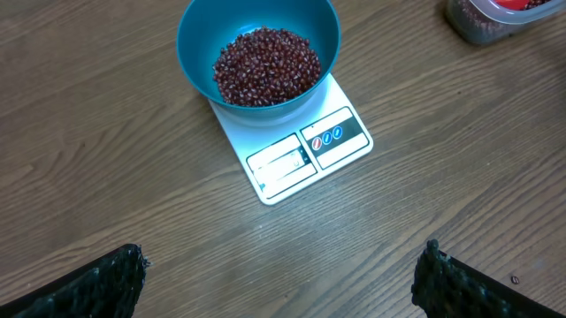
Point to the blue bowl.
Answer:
(195,44)

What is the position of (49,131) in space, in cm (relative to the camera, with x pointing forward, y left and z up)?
(38.6, 31.7, 3.9)

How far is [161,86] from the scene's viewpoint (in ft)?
1.309

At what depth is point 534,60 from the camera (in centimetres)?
38.8

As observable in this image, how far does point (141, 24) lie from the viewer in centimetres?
43.1

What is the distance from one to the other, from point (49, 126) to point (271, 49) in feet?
1.054

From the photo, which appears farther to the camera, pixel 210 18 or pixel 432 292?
pixel 210 18

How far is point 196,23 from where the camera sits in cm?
31.3

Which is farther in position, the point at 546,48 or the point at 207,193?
the point at 546,48

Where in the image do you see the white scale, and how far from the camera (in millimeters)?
[301, 159], 342 millimeters

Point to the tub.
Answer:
[478, 21]

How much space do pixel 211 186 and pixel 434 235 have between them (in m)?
0.270

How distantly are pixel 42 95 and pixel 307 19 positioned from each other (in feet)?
1.252

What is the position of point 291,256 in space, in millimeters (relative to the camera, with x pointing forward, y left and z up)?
(329, -9, -111)

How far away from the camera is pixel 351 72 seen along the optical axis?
39.3cm

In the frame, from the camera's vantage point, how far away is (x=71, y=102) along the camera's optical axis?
0.397 metres

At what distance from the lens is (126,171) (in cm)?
36.5

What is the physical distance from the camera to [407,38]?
406 mm

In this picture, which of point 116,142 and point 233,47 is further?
point 116,142

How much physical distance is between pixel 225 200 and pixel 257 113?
0.121m
